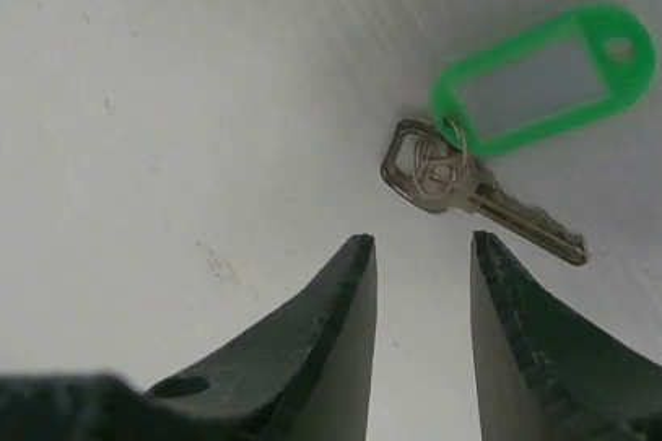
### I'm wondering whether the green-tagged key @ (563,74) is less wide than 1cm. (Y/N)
N

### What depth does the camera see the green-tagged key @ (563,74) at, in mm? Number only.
140

